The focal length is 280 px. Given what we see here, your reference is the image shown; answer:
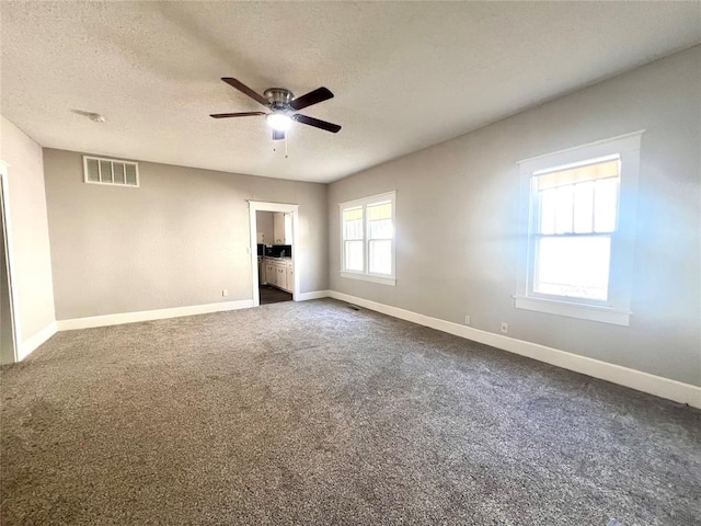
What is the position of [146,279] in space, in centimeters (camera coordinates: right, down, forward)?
(-351, 29, 490)

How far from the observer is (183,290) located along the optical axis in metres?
5.22

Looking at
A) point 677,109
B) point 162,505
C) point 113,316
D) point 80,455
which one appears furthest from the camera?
point 113,316

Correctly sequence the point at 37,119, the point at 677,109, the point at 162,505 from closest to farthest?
1. the point at 162,505
2. the point at 677,109
3. the point at 37,119

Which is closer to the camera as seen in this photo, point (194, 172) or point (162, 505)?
point (162, 505)

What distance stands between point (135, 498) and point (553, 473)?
7.35 ft

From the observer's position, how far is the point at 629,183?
246 cm

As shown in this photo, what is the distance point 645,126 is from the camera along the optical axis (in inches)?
93.9

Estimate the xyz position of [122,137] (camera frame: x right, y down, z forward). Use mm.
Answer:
(-3000, -1648, 3742)

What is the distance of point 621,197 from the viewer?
2.51 meters

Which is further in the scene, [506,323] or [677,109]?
[506,323]

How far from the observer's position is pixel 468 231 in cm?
378

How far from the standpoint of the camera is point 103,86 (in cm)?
255

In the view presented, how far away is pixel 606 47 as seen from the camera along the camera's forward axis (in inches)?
84.3

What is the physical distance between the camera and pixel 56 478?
5.17 ft

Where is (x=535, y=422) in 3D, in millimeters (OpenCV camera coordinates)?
(1336, 1154, 2062)

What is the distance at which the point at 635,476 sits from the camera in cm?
158

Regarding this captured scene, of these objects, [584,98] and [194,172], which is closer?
[584,98]

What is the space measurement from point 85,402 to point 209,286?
3.25 meters

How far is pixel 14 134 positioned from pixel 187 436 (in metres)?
4.13

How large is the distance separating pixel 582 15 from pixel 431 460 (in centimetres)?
295

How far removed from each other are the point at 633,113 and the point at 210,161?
17.6 ft

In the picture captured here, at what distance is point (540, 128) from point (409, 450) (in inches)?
131
